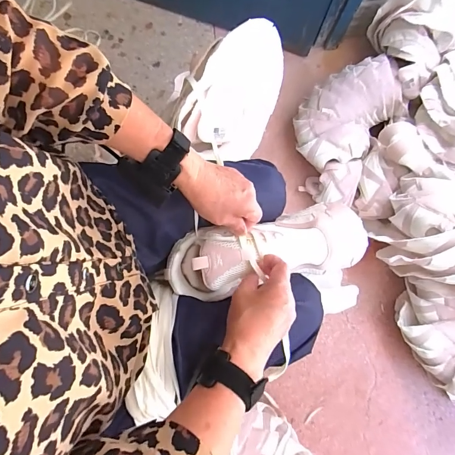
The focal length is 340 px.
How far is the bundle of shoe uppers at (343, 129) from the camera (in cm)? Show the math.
Opposite edges: (386, 56), (306, 191)
Real size ≈ 40.0 cm
Size in pixels = √((386 − 306)² + (191 − 56)²) = 157 px
Distance = focal length × real size ÷ size in pixels = 340 × 40.0 ÷ 157 = 86.6 cm
